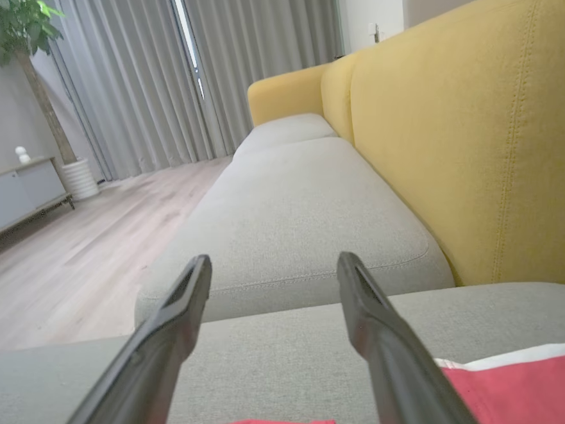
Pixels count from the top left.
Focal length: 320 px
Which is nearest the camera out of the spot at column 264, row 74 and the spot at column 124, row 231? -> the spot at column 124, row 231
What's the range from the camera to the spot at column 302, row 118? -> 2.27 metres
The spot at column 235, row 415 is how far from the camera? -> 0.24 metres
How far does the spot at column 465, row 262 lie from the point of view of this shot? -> 0.50 metres
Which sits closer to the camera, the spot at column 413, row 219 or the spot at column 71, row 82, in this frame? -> the spot at column 413, row 219
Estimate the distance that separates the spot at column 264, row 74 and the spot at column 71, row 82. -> 2.08 metres
